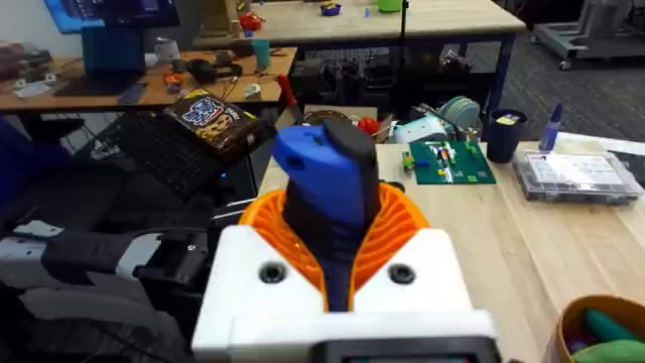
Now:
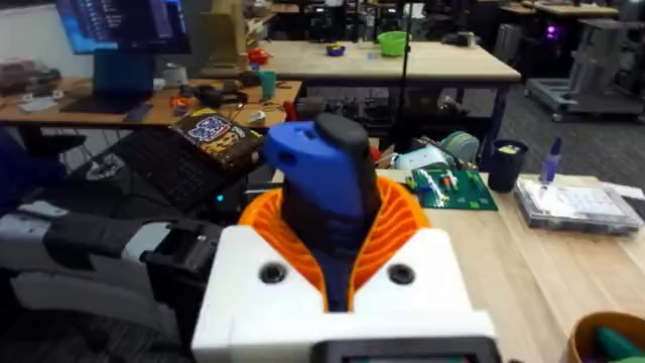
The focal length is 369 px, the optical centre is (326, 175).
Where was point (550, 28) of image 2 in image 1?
out of view
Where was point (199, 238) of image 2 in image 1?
[189, 248]
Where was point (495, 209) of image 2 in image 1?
[493, 182]
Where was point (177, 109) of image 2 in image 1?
[172, 87]
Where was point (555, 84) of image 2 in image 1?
[564, 28]
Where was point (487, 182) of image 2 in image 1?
[486, 152]
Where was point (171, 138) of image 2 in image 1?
[166, 122]
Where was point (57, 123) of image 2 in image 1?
[54, 109]
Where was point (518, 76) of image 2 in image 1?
[523, 25]
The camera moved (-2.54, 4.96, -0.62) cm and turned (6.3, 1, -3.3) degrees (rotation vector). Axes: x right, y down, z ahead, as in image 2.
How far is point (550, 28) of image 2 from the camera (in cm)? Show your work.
Same point in image 1: out of view, so can't triangulate
Depth ≈ 460.0 cm
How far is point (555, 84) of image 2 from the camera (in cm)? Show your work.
Same point in image 1: (564, 28)
Lens distortion: small
Corrected for the turn = (564, 28) rotated by (-6.3, -1, 3.3) degrees = (554, 87)
Shift in y = 87 - 84 = 3 px, too small to triangulate
Depth ≈ 411.9 cm
